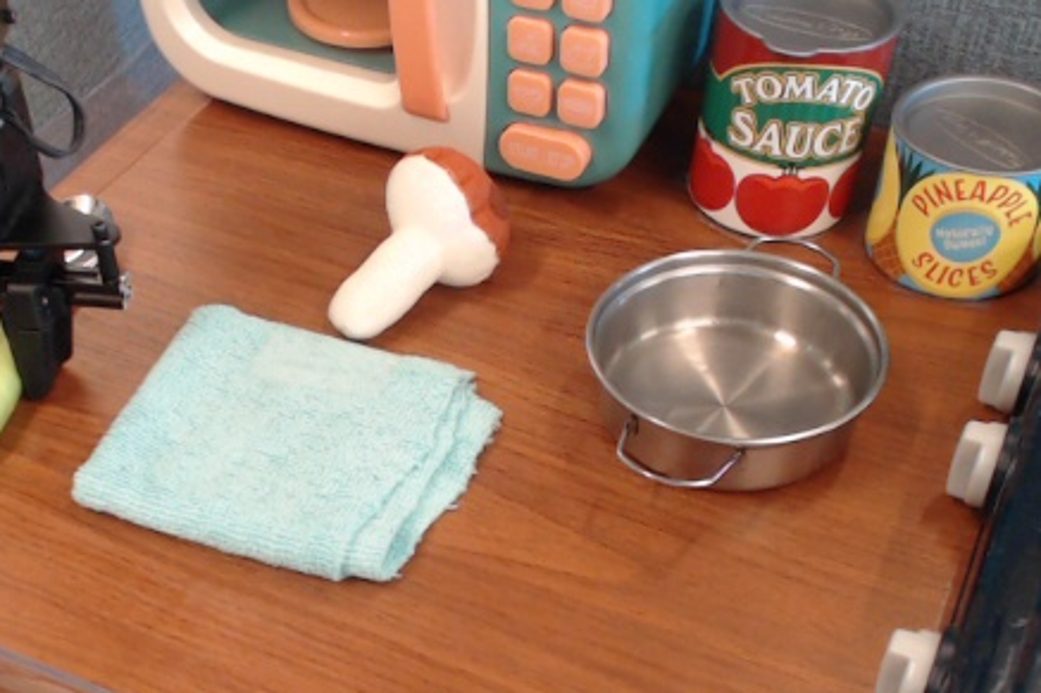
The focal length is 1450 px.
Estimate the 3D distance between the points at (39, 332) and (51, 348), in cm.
0.8
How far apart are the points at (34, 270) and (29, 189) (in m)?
0.031
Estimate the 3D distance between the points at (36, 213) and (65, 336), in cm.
5.4
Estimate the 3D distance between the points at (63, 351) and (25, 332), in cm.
3.5
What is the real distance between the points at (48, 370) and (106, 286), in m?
0.040
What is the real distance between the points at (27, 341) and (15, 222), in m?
0.041
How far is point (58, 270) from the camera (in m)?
0.494
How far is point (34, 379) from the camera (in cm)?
51.2
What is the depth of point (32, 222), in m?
0.484
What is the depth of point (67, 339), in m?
0.527
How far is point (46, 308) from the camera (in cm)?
48.8
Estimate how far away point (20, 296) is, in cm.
48.5
